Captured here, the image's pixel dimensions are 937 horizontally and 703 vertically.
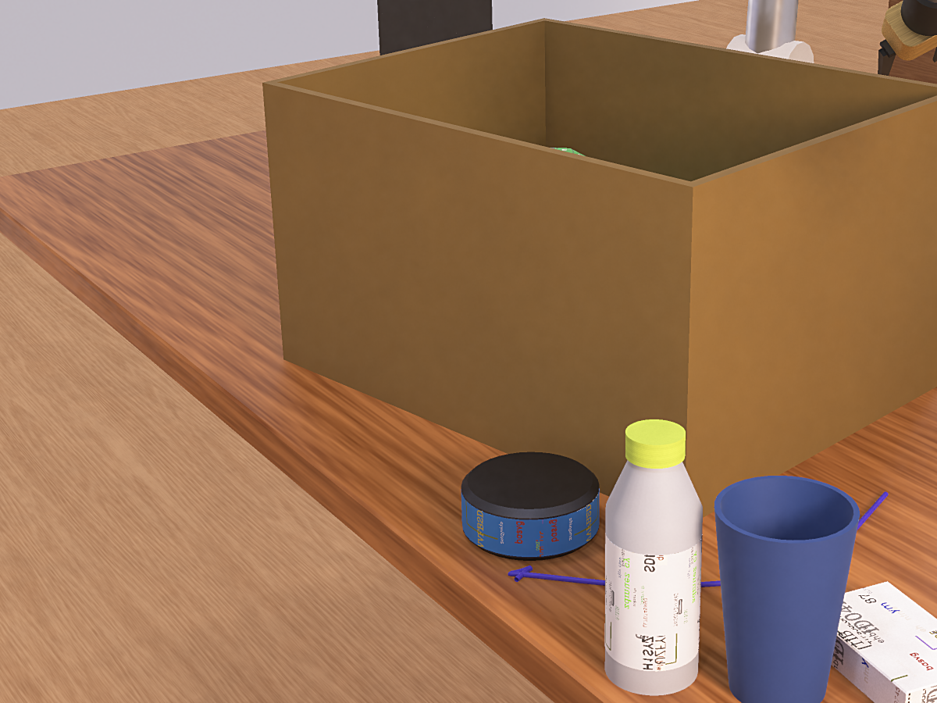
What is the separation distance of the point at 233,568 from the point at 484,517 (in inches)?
65.10

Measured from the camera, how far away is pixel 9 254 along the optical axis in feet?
13.171

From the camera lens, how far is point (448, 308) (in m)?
1.124

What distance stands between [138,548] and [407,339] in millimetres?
1588

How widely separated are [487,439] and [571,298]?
14.6 cm

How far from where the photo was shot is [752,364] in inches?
40.41

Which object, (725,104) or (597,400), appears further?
(725,104)

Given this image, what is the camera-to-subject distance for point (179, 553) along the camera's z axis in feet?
8.612

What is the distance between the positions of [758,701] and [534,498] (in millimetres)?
205

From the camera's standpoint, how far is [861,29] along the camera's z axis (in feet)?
20.171

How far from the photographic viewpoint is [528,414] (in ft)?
3.597

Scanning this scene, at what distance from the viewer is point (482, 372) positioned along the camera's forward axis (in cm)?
111.8

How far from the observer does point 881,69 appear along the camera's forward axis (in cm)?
162.7

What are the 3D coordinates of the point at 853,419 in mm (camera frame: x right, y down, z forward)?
(265, 47, 1133)

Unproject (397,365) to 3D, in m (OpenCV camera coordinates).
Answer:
(-0.051, 0.010, 1.185)

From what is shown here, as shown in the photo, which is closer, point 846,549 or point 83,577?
point 846,549

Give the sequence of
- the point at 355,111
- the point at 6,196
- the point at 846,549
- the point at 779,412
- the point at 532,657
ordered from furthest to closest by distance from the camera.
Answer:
the point at 6,196
the point at 355,111
the point at 779,412
the point at 532,657
the point at 846,549

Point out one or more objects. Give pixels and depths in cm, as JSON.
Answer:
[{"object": "cup", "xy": [782, 583], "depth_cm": 80.0}, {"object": "can", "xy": [530, 506], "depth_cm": 97.8}]
